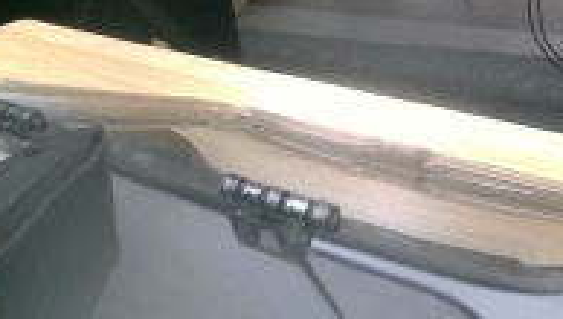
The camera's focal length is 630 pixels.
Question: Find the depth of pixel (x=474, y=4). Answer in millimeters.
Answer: approx. 1624 mm

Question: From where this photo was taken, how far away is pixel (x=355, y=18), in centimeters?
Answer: approx. 171.0 cm

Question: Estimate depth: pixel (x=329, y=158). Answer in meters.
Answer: approx. 0.323 m

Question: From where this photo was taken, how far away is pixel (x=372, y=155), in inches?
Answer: approx. 12.5 in

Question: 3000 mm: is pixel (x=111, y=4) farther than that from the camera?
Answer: no

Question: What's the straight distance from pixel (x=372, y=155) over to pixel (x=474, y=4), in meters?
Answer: approx. 1.451 m

